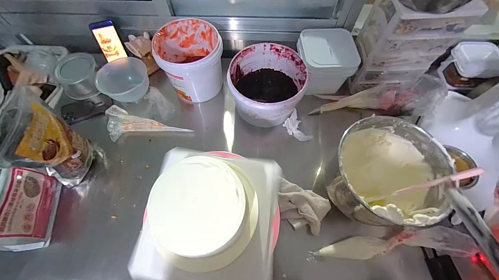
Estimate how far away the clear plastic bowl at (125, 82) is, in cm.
74.1
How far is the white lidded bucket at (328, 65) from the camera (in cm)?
73.5
